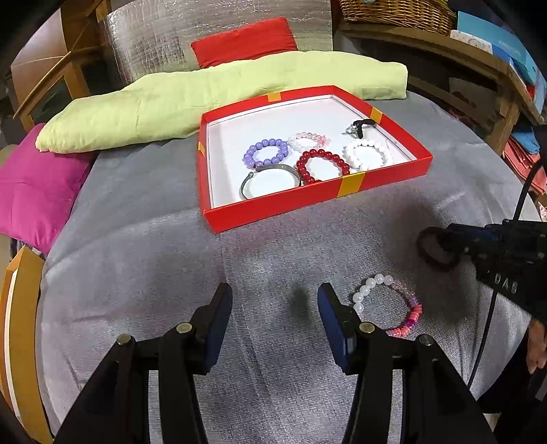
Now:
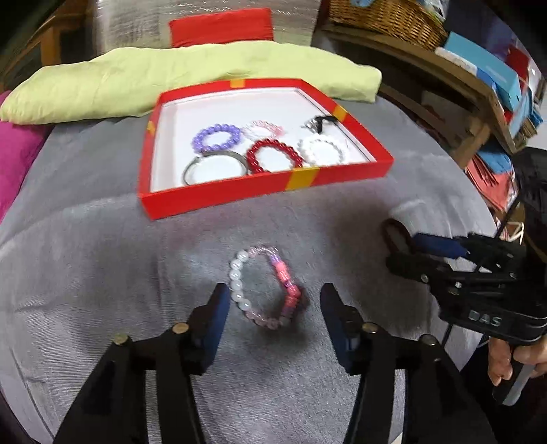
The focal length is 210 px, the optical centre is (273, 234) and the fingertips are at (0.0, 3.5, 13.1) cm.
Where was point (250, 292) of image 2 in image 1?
[312, 292]
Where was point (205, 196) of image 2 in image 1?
[264, 208]
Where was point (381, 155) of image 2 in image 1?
[420, 152]
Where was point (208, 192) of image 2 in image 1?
[266, 204]
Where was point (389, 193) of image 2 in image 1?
[432, 190]
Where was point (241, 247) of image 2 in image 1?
[301, 252]
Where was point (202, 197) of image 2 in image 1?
[261, 209]
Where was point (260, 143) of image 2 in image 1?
[308, 154]
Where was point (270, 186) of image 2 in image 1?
[323, 194]
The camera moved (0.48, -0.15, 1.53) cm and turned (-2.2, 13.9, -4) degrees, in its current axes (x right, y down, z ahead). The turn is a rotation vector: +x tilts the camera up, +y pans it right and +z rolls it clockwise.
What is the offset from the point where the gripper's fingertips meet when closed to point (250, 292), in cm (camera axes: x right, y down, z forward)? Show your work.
Same point in image 1: (312, 292)
Lens distortion: small
With the camera's turn undone = (312, 292) rotated by (2.2, -13.9, 4) degrees = (257, 283)
Disparity in y = 283 - 292 = -9 px, too small to triangulate
Depth ≈ 13.8 cm
Right of the camera = (x - centre x) × depth / focal length = (250 - 273) × 13.8 / 210 = -1.5 cm
Down from the camera = (y - centre y) × depth / focal length = (292 - 234) × 13.8 / 210 = 3.8 cm
Offset = (right, down, depth) - fingertips = (-1.5, 3.8, 13.8) - (0.0, 3.5, 13.1) = (-1.5, 0.3, 0.7) cm
Between the fingers? maybe
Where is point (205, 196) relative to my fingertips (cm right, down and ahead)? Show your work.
Same point in image 1: (264, 208)
Lens distortion: small
With the camera's turn undone = (264, 208) rotated by (2.2, -13.9, 4) degrees = (213, 196)
Disparity in x = 213 - 205 = 8 px, too small to triangulate
Depth ≈ 16.2 cm
Right of the camera ≈ -5.5 cm
Down from the camera ≈ -3.1 cm
Offset = (right, down, depth) - fingertips = (-5.5, -3.1, 16.2) - (0.0, 3.5, 13.1) = (-5.5, -6.6, 3.1) cm
Between the fingers? no
